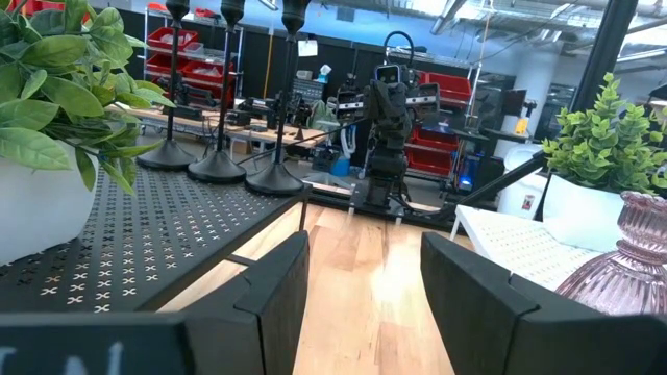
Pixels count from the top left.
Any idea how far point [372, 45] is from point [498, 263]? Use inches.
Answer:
193.4 inches
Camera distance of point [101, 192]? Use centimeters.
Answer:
30.4 centimeters
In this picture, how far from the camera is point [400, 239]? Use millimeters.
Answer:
681 millimeters
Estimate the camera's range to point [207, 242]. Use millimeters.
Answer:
251 millimeters
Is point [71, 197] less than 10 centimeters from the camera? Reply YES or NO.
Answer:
NO
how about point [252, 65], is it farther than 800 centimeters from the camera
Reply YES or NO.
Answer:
NO
